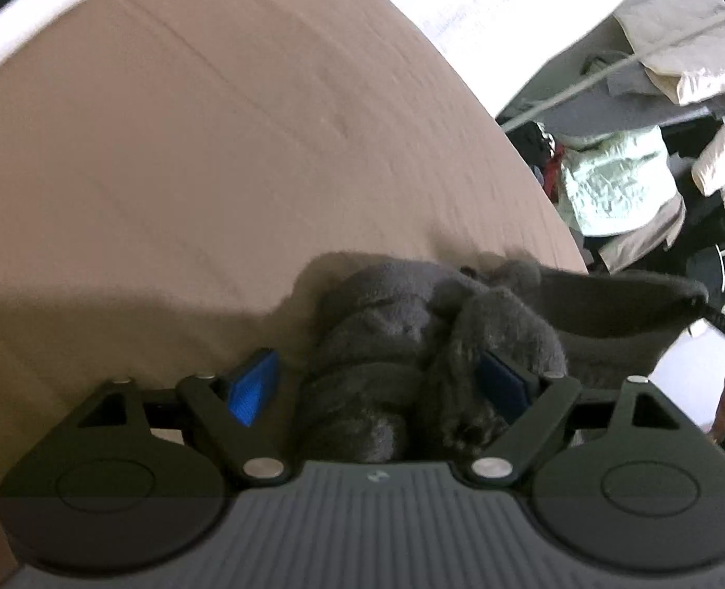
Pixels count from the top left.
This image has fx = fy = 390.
[request] Estimate the distance that separates the spot at (x=667, y=243) and the spot at (x=659, y=89). In centimeters, please. A rough figure will do. Format: JSON
[reply] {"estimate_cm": 83}
[request] What's the depth of the spot at (x=659, y=89) in this frame? In centimeters, please. A rough figure will do. Format: JSON
[reply] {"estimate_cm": 64}
[request] So which is further, the spot at (x=635, y=118) or the spot at (x=667, y=243)? Format: JSON
[reply] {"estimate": "spot at (x=667, y=243)"}
[request] Quick one: depth of the spot at (x=48, y=349)? In centimeters, please. A rough figure will do. Format: JSON
[reply] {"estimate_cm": 8}
[request] Distance from camera: which is greater, the spot at (x=305, y=469) or the spot at (x=558, y=4)? Format: JSON
[reply] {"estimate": "spot at (x=558, y=4)"}
[request] How far is the spot at (x=635, y=118) located from the spot at (x=558, y=4)? In centimeters, please. A rough figure will do. Format: JSON
[reply] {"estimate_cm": 39}
